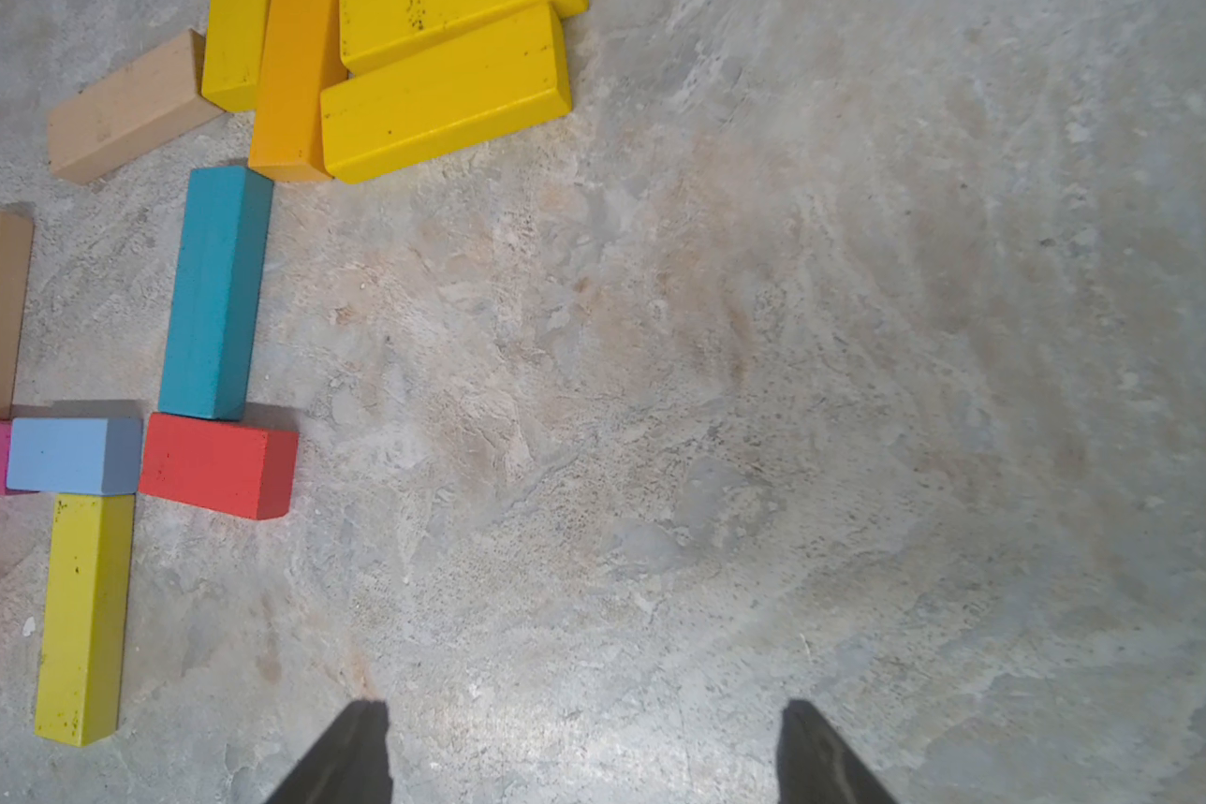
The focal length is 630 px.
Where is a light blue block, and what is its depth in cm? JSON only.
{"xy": [230, 196], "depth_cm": 24.1}
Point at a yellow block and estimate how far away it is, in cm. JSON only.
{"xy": [486, 86], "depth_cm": 20.5}
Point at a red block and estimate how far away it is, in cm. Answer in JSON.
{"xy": [224, 468], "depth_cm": 22.8}
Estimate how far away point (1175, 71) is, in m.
0.15
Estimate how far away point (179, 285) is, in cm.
24.6
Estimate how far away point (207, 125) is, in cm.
27.0
